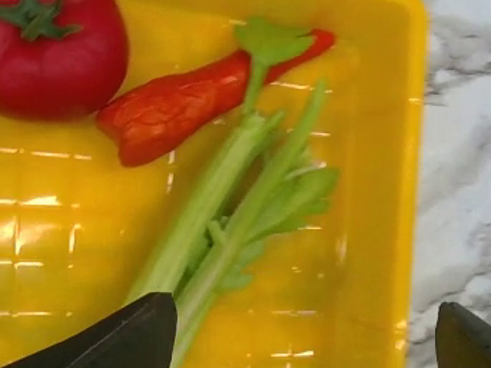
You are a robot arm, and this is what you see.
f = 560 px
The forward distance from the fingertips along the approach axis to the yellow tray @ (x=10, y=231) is 11 centimeters.
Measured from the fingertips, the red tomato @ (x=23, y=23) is 18 centimeters away.
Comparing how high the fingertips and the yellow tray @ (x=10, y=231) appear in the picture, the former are lower.
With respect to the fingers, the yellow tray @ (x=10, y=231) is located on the left.
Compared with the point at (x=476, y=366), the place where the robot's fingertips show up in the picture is higher.
